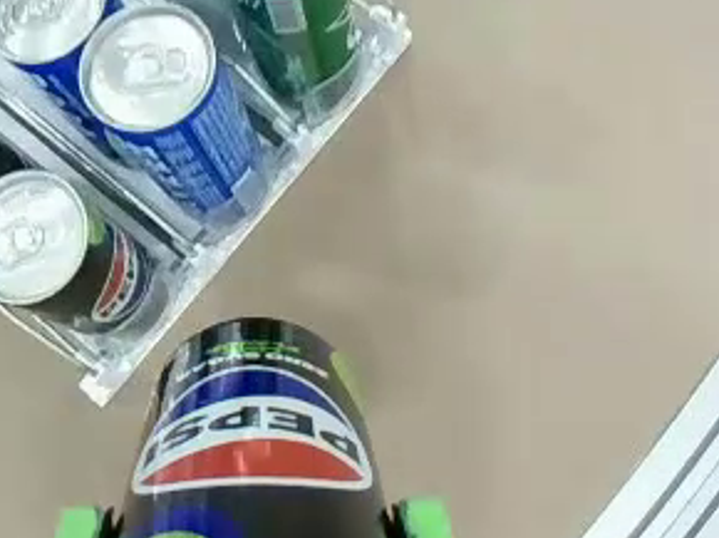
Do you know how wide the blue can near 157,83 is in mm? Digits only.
49
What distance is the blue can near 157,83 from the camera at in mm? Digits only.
317
